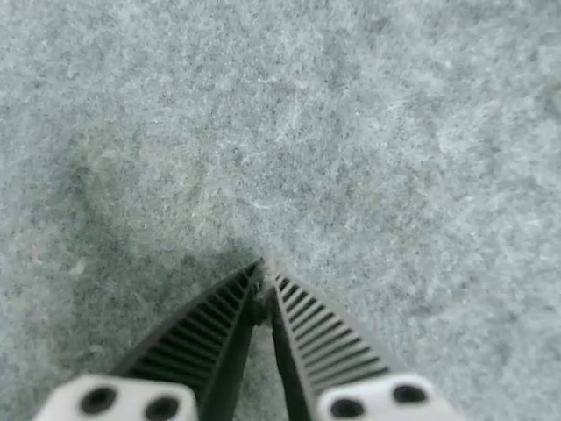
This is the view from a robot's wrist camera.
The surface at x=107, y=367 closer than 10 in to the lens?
Yes.
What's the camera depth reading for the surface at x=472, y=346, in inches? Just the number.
4.9
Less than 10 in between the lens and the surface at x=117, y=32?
Yes.
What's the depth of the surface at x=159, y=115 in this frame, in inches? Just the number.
6.1
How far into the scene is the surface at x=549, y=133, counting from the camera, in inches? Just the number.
4.9
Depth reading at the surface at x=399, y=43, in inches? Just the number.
5.4
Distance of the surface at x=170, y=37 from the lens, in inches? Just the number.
6.2
